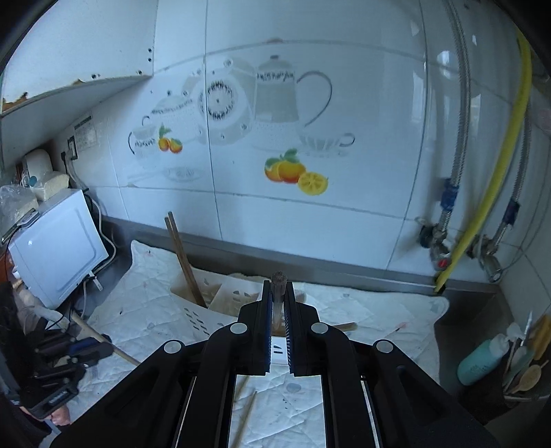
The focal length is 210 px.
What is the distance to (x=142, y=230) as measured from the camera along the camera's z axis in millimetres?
488

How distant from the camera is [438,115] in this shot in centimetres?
19.1

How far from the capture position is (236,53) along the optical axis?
22.6 cm

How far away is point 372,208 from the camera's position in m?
0.302

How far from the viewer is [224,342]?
7.1 centimetres

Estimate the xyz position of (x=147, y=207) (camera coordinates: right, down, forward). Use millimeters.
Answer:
(-318, -66, 459)

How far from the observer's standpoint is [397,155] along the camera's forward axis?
0.811 ft

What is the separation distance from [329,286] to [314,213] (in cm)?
13.6

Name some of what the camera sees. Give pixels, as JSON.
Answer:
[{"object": "chopstick", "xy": [278, 280]}]

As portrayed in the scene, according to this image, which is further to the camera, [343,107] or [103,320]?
[103,320]

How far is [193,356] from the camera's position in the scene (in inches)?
2.74

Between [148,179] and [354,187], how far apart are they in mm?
422

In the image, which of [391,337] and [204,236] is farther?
[204,236]

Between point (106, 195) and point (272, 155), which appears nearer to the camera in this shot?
point (272, 155)

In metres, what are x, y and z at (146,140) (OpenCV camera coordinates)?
(-0.266, -0.196, 0.352)

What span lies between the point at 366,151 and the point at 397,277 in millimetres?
231

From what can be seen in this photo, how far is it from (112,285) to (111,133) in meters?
0.412

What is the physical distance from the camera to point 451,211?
22.2 centimetres
